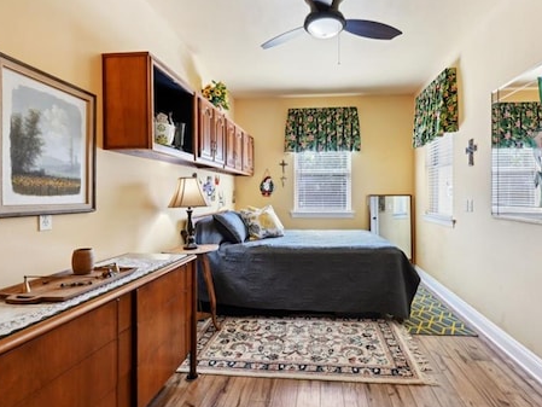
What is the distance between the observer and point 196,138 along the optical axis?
2.88 meters

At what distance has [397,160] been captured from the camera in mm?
4944

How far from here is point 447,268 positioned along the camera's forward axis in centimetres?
367

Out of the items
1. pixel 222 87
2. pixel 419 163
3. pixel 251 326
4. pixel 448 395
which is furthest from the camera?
pixel 419 163

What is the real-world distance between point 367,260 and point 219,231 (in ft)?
5.06

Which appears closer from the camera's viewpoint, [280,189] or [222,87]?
[222,87]

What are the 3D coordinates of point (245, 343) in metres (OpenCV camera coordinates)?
(-0.19, 1.12, 2.75)

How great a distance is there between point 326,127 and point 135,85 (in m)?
3.33

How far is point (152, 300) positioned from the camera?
5.86 ft

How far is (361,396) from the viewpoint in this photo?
201 centimetres

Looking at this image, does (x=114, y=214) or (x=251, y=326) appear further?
(x=251, y=326)

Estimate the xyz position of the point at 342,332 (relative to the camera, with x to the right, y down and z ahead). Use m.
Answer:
(0.62, 1.11, 2.88)

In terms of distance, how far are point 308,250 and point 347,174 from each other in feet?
7.25

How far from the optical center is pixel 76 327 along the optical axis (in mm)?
1292

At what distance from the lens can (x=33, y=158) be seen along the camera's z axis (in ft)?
5.44

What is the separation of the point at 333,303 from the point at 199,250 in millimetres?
1346

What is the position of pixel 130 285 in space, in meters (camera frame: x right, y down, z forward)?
(-0.63, 0.37, 1.58)

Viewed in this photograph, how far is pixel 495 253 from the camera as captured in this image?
103 inches

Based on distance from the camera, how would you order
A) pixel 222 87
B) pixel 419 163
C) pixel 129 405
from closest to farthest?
pixel 129 405 → pixel 222 87 → pixel 419 163

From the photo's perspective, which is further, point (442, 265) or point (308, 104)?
point (308, 104)

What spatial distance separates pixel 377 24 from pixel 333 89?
246 centimetres

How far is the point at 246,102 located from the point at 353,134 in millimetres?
1755

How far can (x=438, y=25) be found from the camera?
2819 mm
